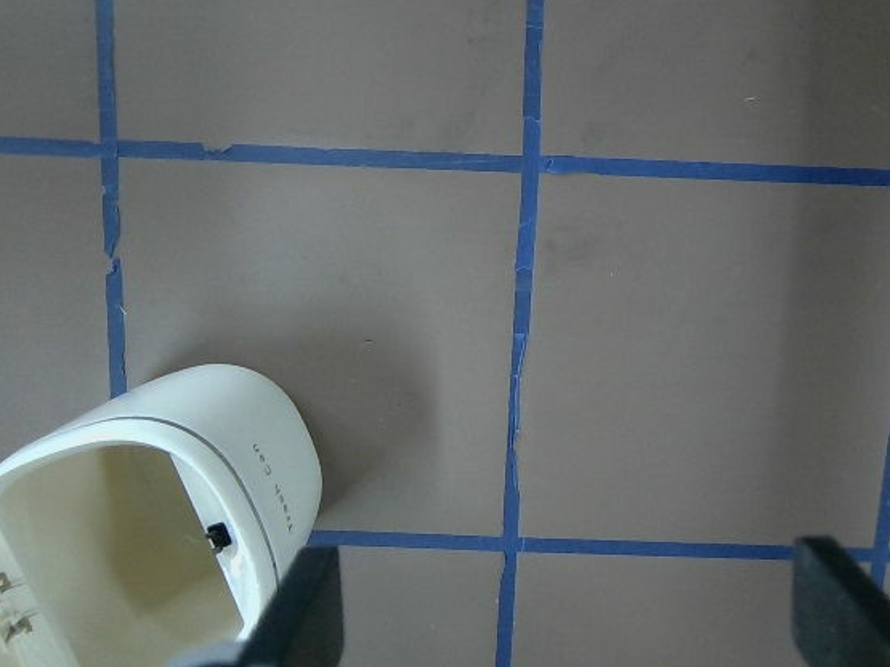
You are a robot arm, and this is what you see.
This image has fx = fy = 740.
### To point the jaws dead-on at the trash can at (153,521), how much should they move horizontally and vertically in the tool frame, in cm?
22.3 to the left and 10.6 down

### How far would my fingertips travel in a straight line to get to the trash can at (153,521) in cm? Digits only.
36.7

